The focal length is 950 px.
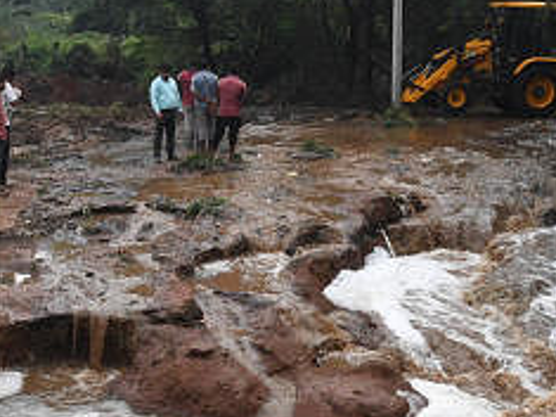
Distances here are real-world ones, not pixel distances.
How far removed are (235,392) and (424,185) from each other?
7.68 m

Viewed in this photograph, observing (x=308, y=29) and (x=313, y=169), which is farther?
(x=308, y=29)

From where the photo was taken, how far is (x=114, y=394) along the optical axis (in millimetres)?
7476

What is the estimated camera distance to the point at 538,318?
992 centimetres

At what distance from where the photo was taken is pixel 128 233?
35.8 feet

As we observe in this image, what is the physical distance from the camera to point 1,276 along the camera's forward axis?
9043mm

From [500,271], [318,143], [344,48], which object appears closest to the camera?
[500,271]

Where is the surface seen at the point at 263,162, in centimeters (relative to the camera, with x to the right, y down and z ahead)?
(-26, -76, 1602)

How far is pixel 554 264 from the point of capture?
11.6 metres

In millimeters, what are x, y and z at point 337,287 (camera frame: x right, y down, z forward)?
(596, 828, 10076)

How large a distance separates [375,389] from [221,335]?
140 cm

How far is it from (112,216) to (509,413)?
587 cm

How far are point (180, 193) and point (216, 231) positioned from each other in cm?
244

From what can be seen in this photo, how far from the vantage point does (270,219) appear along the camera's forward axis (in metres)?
11.6

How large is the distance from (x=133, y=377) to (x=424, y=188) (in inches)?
294

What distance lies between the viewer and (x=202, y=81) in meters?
15.7

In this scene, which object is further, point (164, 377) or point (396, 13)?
point (396, 13)

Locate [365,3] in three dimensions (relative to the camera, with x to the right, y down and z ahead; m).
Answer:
(2.19, -5.29, 25.85)

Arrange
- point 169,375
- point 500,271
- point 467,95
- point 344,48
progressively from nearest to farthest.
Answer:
1. point 169,375
2. point 500,271
3. point 467,95
4. point 344,48

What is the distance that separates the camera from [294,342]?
25.9 feet

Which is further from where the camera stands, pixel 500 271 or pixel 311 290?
pixel 500 271

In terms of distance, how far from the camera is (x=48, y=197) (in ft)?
42.3

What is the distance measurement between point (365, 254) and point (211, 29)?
18004 millimetres
